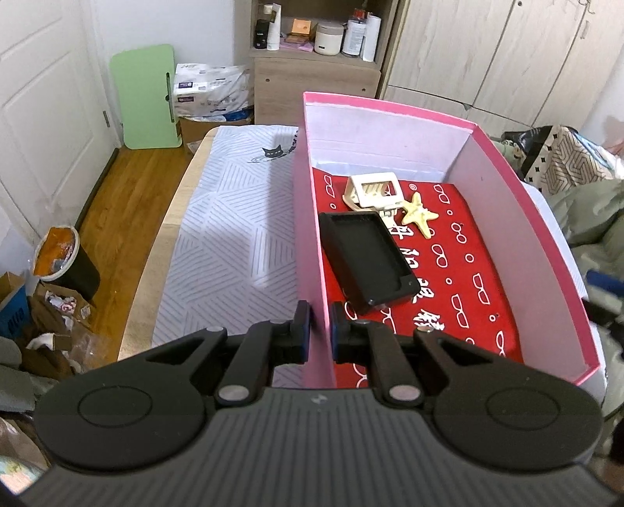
In terms of depth, which comes first from the camera: the point at (77, 223) or the yellow starfish at (419, 213)?
The yellow starfish at (419, 213).
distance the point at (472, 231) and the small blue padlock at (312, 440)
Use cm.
I don't see any small blue padlock in this image.
Estimate how far the point at (421, 40) lies from the point at (489, 81) in the physical scene. Use cm.
Approx. 35.8 centimetres.
Give the pixel coordinates of a cream plastic holder.
(374, 191)
Please estimate how far the point at (463, 117) lies from the black tray at (367, 261). Use cm.
Approx. 114.6 centimetres.
Which is at a greater distance from the camera, the point at (116, 254) or the point at (186, 236)?
The point at (116, 254).
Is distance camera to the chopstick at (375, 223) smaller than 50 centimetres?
I'd need a view that shows the chopstick, and this one doesn't.
